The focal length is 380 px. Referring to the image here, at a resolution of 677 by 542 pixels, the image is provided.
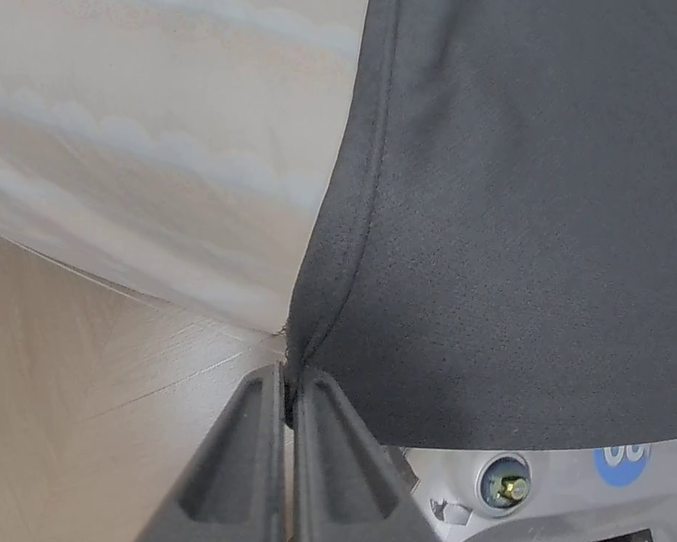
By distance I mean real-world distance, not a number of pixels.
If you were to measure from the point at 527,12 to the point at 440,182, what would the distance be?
0.134 m

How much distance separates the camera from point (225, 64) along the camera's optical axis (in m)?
0.140

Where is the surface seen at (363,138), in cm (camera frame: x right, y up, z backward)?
(1.1, 5.2, -14.5)

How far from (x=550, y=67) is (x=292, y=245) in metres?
0.162

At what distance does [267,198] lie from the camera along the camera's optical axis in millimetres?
152

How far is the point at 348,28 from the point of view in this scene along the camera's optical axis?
0.155 m

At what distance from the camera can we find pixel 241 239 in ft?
0.565

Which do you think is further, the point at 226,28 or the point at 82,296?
the point at 82,296

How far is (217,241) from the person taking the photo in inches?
6.87

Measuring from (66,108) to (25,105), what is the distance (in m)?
0.028

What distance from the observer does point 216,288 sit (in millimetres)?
190

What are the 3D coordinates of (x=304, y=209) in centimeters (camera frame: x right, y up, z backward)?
(-1.4, 2.5, -15.4)

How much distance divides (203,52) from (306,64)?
0.046 meters

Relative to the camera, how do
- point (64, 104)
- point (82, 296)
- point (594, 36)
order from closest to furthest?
point (64, 104) → point (594, 36) → point (82, 296)

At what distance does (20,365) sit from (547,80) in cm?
68.2

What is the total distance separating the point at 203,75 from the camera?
0.138 meters

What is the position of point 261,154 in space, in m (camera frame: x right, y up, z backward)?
(-0.031, 0.046, -0.145)

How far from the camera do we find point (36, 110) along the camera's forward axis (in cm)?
13.4

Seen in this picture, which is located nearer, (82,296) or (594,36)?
(594,36)

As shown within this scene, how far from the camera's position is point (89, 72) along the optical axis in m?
0.129

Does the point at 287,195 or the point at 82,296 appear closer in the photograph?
the point at 287,195

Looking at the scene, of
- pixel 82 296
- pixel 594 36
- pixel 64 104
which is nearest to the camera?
pixel 64 104

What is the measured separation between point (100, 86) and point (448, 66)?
0.517ft
